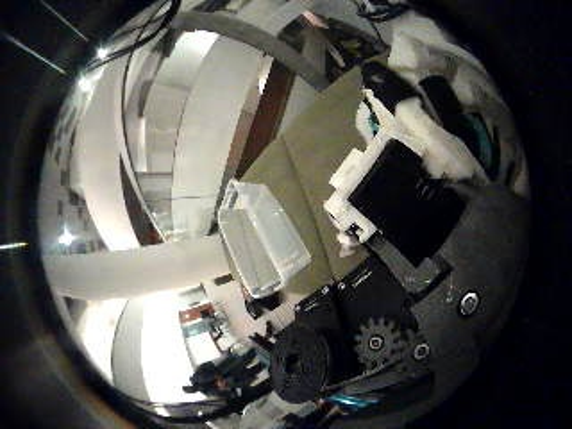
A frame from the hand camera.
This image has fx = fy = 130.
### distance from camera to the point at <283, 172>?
Around 58.6 cm.

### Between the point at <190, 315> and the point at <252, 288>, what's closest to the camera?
The point at <252, 288>.

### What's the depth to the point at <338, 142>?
Around 39.1 cm.

